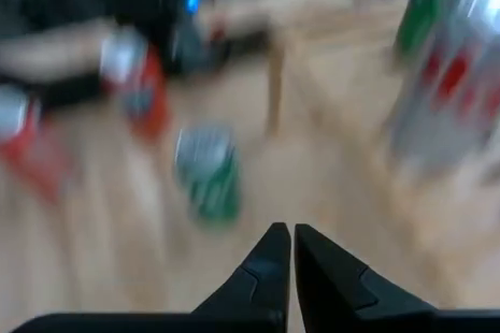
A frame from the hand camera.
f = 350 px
1. Do you know how wide the green can seen at x=205, y=146 is? Roughly is fine.
I'd put it at 58 millimetres.
2. How far do you reckon the red can seen at x=6, y=116 is from the green can seen at x=205, y=146? Roughly is fine.
My estimate is 209 millimetres.
